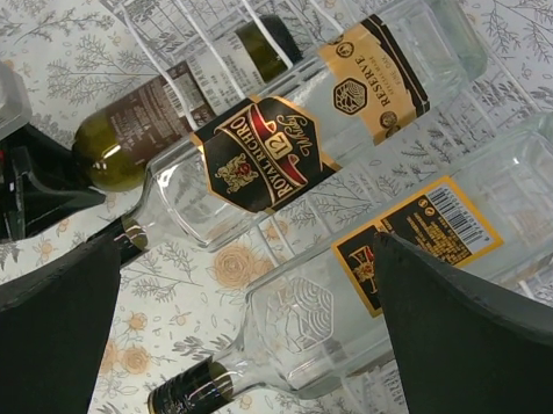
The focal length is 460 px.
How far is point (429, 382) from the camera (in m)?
0.104
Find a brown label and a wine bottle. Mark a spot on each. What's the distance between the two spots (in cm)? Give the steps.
Brown label: at (378, 88), depth ≈ 24.3 cm
Wine bottle: at (414, 53), depth ≈ 24.1 cm
Gap in the image plane ≈ 2.6 cm
Depth gap = 24.3 − 24.1 = 0.2 cm
Distance = √(gap in the image plane² + depth gap²) = √(2.6² + 0.2²) = 2.6 cm
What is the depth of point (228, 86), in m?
0.352
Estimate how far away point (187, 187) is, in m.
0.256
